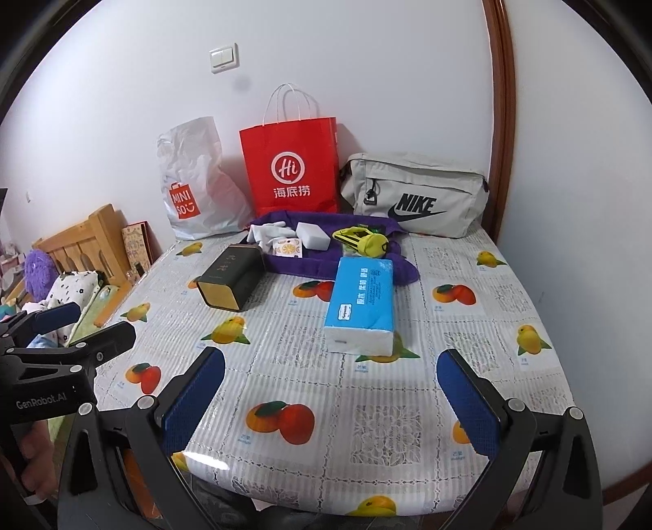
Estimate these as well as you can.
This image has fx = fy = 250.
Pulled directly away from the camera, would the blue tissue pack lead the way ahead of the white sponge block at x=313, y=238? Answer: No
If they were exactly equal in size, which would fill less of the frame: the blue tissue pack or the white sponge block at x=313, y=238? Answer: The white sponge block
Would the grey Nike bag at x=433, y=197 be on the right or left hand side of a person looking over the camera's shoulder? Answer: Right
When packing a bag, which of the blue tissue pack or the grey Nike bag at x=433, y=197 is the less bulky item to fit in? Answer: The blue tissue pack
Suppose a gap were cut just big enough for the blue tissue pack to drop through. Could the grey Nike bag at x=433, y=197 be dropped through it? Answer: No
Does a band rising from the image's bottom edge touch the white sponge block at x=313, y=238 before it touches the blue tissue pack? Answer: No
